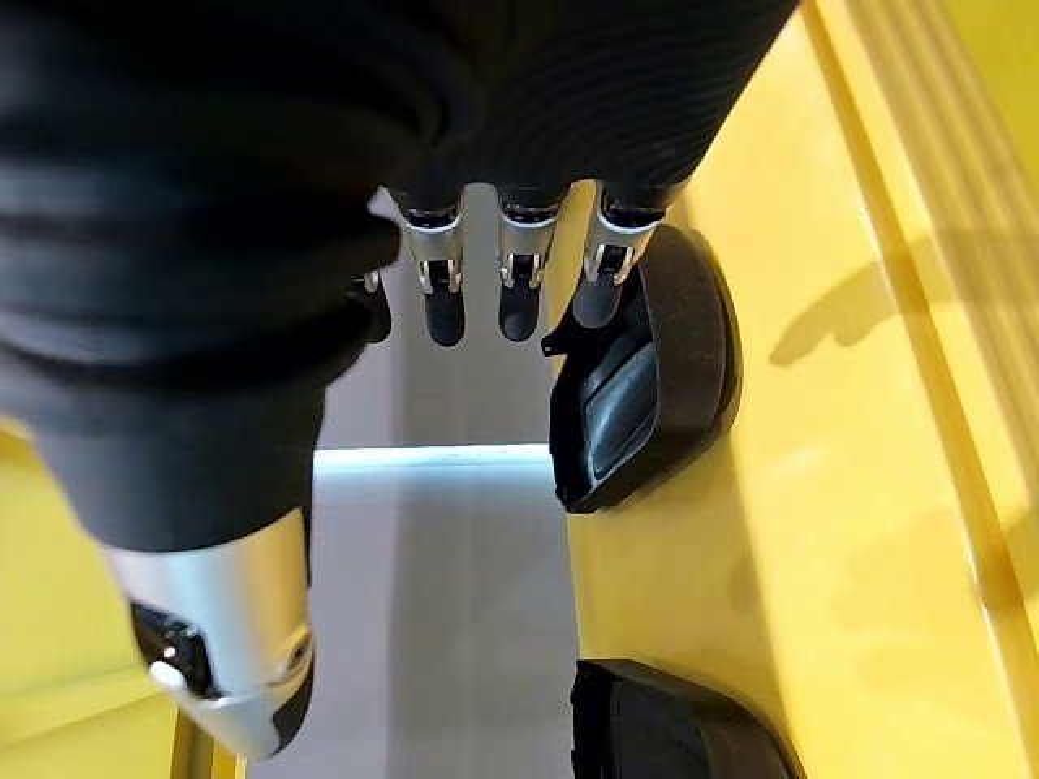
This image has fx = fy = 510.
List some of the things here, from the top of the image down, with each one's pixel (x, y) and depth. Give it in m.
1. black plastic part: [594, 304]; 0.159 m
2. black plastic part: [377, 304]; 0.181 m
3. black plastic part: [518, 309]; 0.175 m
4. black plastic part: [445, 317]; 0.177 m
5. black plastic part: [721, 380]; 0.228 m
6. yellow plastic bin: [856, 562]; 0.171 m
7. black plastic part: [293, 714]; 0.086 m
8. black plastic part: [632, 719]; 0.334 m

